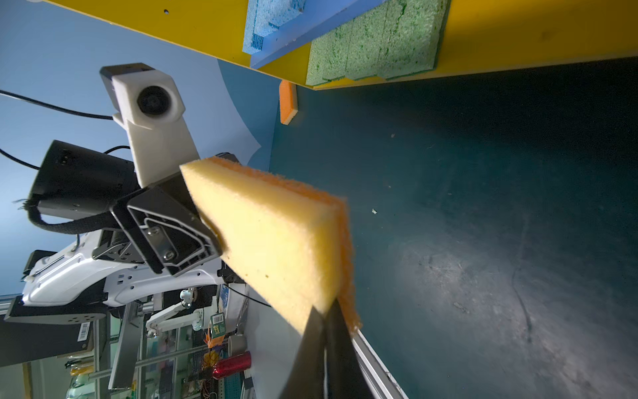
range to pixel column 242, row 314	84.6 cm.
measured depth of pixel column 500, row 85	19.5 cm.
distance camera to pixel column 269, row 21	26.7 cm.
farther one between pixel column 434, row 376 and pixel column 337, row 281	Pixel column 434, row 376.
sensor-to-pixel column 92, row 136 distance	57.2 cm.
